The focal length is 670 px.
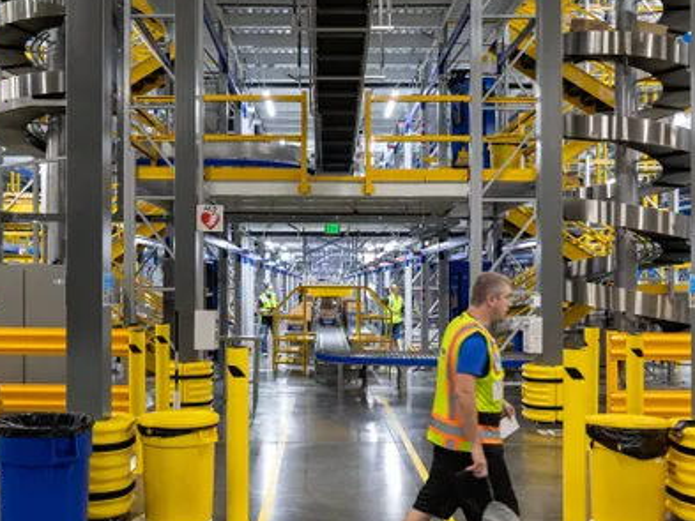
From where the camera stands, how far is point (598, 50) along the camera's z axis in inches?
375

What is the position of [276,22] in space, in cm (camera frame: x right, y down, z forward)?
(-167, -561, 1581)

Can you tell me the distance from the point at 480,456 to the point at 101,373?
3.08 metres

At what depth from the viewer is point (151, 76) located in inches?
501

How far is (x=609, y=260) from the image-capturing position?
35.5 ft

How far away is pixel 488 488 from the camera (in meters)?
3.98

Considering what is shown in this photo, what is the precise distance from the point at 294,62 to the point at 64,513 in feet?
53.8

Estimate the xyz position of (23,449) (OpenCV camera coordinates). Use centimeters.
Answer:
(-216, 126, 434)

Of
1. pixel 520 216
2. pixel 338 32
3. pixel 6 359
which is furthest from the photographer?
pixel 520 216

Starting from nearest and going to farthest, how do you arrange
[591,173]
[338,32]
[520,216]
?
[338,32]
[520,216]
[591,173]

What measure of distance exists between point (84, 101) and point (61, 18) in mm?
3959

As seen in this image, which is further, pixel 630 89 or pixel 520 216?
pixel 520 216

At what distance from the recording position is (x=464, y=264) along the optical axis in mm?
14345

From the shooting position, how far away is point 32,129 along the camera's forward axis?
34.0ft

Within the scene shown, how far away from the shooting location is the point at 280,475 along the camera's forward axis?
268 inches

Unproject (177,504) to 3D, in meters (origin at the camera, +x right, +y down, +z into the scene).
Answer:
(-1.31, 1.89, 5.08)

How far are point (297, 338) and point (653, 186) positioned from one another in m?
7.69

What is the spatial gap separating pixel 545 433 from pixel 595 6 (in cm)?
1157

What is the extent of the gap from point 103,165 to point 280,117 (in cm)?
2144

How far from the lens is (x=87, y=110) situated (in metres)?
5.32

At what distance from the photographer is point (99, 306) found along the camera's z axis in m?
5.28

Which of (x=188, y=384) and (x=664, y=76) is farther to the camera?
(x=664, y=76)

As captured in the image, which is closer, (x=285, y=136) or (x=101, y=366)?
(x=101, y=366)
